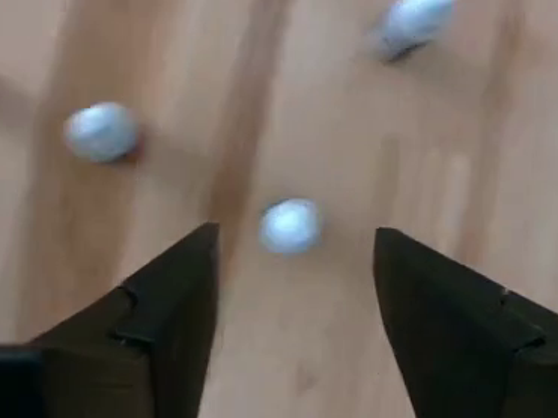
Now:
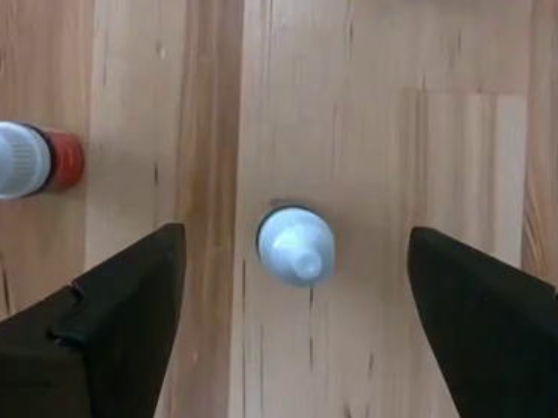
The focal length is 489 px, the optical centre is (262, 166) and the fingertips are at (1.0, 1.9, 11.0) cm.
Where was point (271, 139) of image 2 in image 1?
[284, 153]
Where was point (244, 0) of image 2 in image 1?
[280, 50]
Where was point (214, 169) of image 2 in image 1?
[238, 169]
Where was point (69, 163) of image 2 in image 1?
[137, 145]
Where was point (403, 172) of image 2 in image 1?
[376, 192]
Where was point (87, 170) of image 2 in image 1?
[147, 152]
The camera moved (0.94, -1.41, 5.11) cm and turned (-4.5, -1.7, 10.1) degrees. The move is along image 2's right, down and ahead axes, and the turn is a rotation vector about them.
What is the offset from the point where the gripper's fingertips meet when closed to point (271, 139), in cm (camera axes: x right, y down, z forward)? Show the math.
Match in image 1: (284, 153)
Lens distortion: small
Without the rotation = (284, 153) rotated by (4.5, 1.7, -10.1) degrees = (293, 110)
Shift in y = 110 - 139 = -29 px
Pixels from centre = 110 - 166 = -56 px
Depth = (focal length * move down - pixels from centre * move ahead) / shift = (489 * (-1.41) - (-56) * 5.11) / (-29) = (-689.49 - (-286.16)) / (-29) = -403.33 / (-29) = 13.9 cm
Right of the camera = (x - centre x) * depth / focal length = (271 - 262) * 13.9 / 489 = 0.3 cm
Down from the camera = (y - centre y) * depth / focal length = (139 - 166) * 13.9 / 489 = -0.8 cm
Offset = (right, down, depth) - fingertips = (0.3, -0.8, 13.9) - (1.0, 1.9, 11.0) = (-0.7, -2.7, 2.9) cm
Would the fingertips close on that exact spot? no
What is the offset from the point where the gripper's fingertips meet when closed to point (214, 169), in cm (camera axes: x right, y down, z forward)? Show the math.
Match in image 1: (238, 169)
Lens distortion: small
Without the rotation = (238, 169) rotated by (4.5, 1.7, -10.1) degrees = (250, 134)
Shift in x = 250 - 214 = 36 px
Pixels from centre = 250 - 262 = -12 px
Depth = (focal length * move right - pixels from centre * move ahead) / shift = (489 * 0.94 - (-12) * 5.11) / 36 = (459.66 - (-61.32)) / 36 = 520.98 / 36 = 14.5 cm
Right of the camera = (x - centre x) * depth / focal length = (214 - 262) * 14.5 / 489 = -1.4 cm
Down from the camera = (y - centre y) * depth / focal length = (169 - 166) * 14.5 / 489 = 0.1 cm
Offset = (right, down, depth) - fingertips = (-1.4, 0.1, 14.5) - (1.0, 1.9, 11.0) = (-2.4, -1.8, 3.5) cm
Would the fingertips close on that exact spot? no
